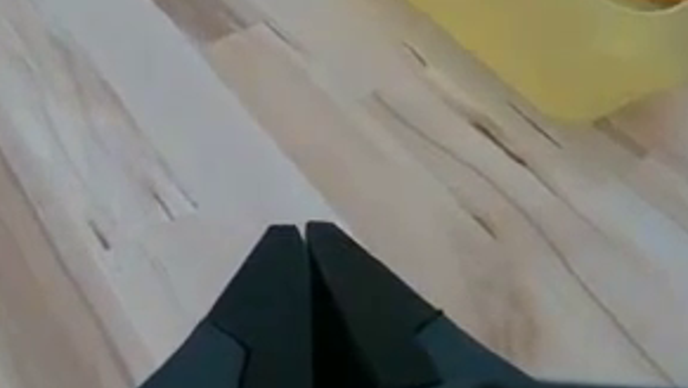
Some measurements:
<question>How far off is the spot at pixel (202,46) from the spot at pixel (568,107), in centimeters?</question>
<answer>16.1 cm</answer>
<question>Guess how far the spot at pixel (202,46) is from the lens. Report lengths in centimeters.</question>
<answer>34.6 cm</answer>
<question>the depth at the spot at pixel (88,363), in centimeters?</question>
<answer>24.5 cm</answer>
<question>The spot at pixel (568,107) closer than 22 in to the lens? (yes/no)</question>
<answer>yes</answer>
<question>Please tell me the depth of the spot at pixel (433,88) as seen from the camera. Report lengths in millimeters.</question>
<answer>350 mm</answer>
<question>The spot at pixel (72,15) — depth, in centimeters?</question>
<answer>34.6 cm</answer>
